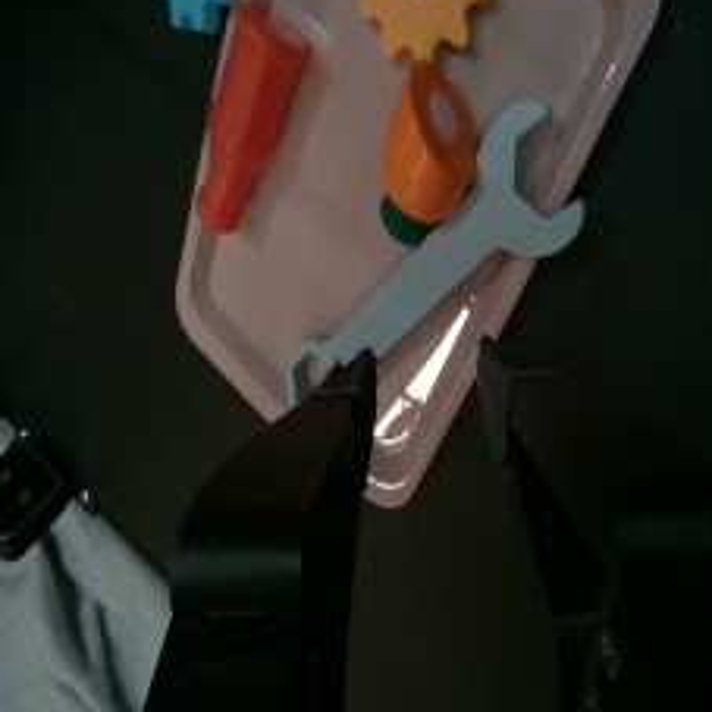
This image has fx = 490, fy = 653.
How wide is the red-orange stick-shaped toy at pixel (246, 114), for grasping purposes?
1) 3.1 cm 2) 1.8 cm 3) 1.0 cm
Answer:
1)
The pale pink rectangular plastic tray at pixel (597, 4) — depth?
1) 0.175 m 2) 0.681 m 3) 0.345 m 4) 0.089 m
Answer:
1)
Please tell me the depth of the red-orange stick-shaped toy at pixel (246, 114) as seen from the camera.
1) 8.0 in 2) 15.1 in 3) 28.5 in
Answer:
1)
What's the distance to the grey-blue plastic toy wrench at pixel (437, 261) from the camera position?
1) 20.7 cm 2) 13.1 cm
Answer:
1)
